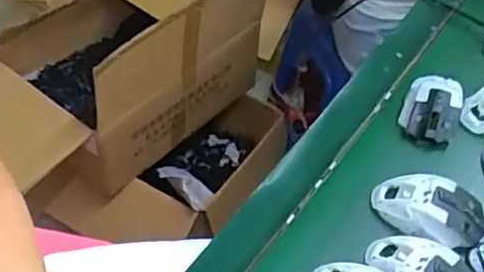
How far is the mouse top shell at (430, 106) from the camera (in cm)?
71.2
